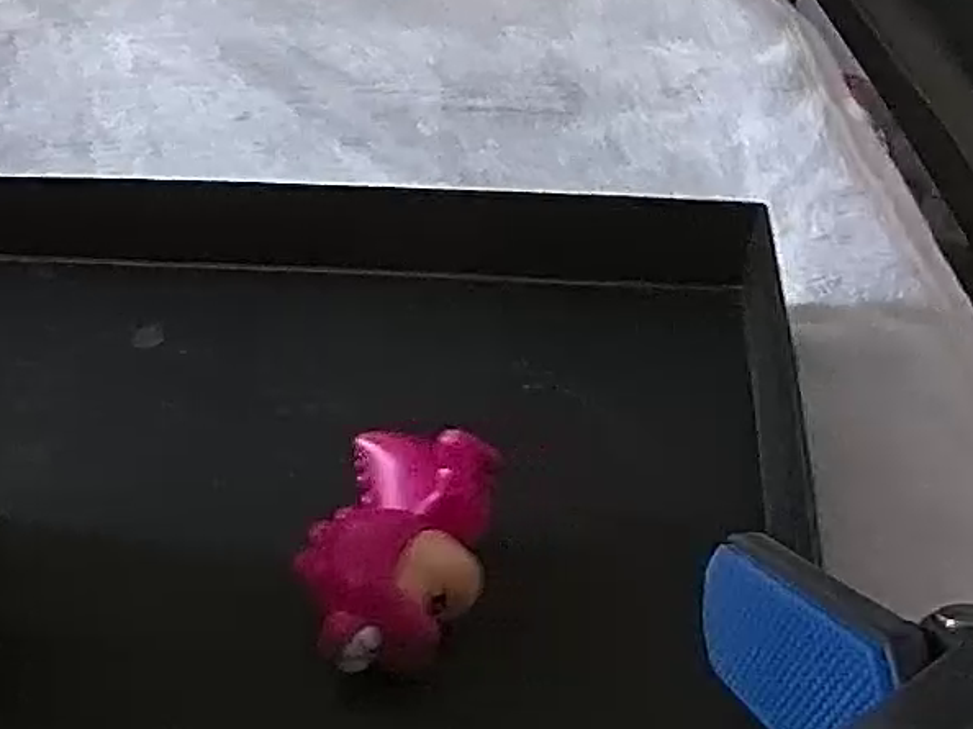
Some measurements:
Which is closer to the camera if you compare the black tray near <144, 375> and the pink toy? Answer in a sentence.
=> Measured from the camera, the closer of the black tray near <144, 375> and the pink toy is the pink toy.
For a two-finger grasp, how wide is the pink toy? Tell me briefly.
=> The width of the pink toy is 4.2 cm.
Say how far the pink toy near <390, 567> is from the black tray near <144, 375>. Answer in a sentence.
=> A string stretched from the pink toy near <390, 567> to the black tray near <144, 375> would measure 11.9 cm.
